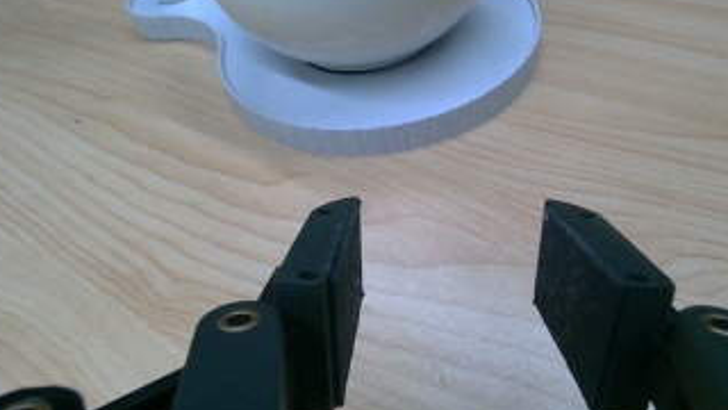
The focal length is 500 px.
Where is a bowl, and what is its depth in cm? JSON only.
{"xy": [349, 21], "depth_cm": 18.7}
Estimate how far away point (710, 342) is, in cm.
6.5
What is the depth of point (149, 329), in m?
0.175
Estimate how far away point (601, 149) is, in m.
0.207
